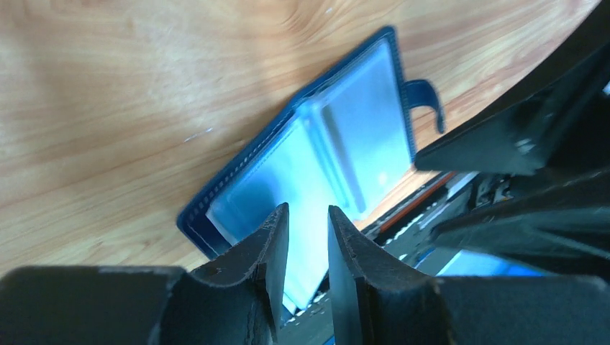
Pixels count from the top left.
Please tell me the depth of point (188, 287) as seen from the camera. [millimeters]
~33mm
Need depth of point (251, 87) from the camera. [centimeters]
~13.9cm
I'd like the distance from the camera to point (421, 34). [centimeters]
~20.2cm
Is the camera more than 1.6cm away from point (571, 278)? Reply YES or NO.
YES
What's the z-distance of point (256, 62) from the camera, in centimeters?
~13.6cm
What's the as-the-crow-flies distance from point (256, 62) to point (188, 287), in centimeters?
~12.1cm
